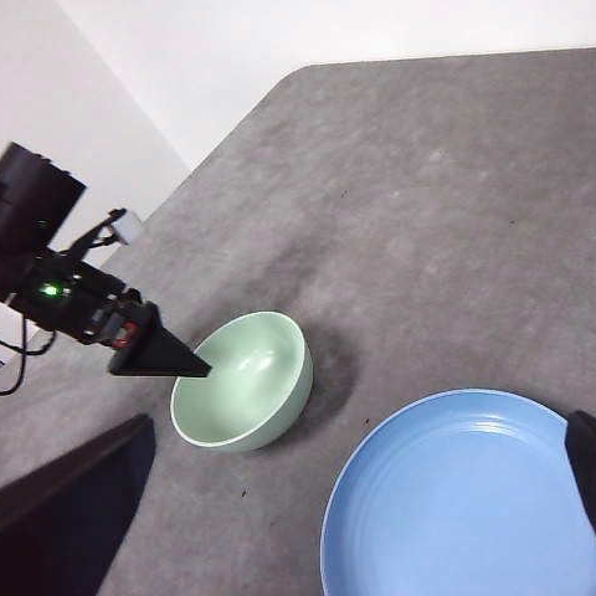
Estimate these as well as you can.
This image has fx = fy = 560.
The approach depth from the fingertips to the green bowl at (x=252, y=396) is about 0.36 metres.
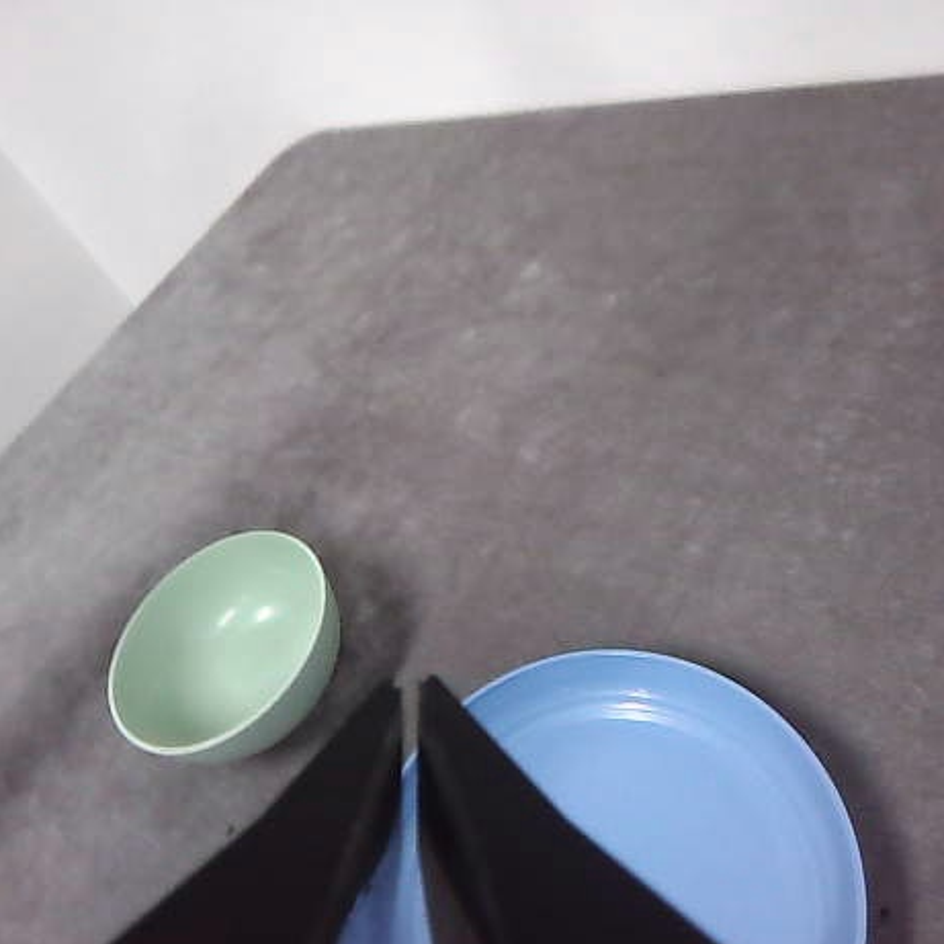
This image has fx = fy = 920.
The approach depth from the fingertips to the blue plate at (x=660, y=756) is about 0.23 metres.
